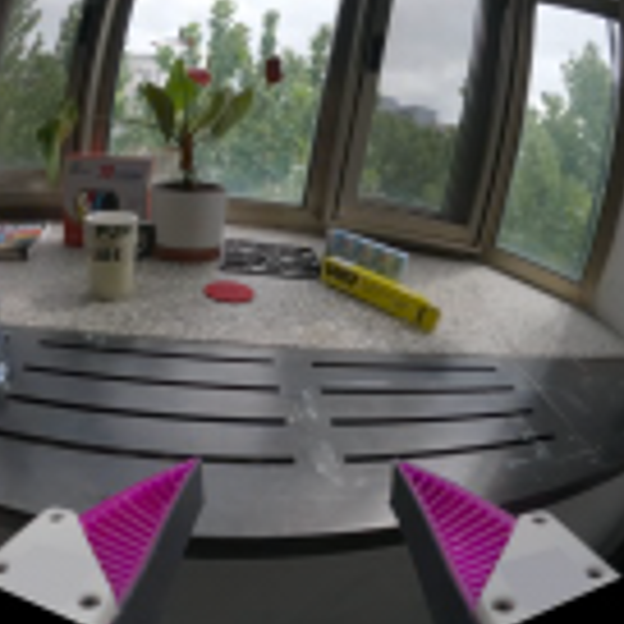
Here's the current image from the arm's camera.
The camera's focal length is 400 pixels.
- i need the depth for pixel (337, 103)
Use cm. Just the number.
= 110.4
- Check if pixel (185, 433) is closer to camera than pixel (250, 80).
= yes
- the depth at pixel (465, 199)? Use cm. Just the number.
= 128.0
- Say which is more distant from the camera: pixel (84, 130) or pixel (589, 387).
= pixel (84, 130)
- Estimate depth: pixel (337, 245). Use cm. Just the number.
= 92.3
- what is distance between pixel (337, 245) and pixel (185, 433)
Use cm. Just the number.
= 64.8
